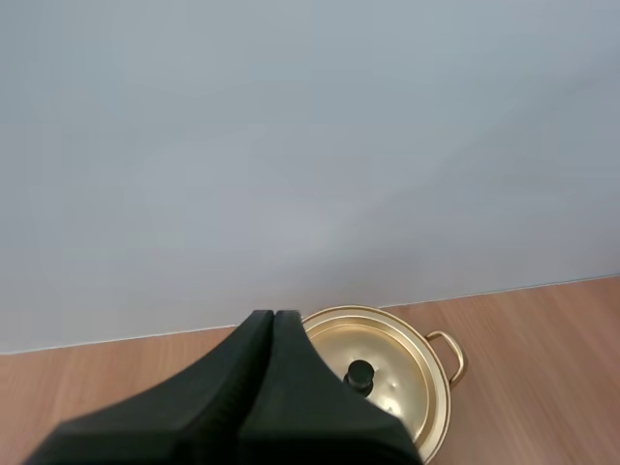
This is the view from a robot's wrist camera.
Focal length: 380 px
Pick the farther one: the surface at (322, 325) or the surface at (428, 324).
surface at (428, 324)
The surface at (561, 15) — depth (cm)?
26.4
Give me the range from the camera to the surface at (184, 86). I need it in cm.
25.3
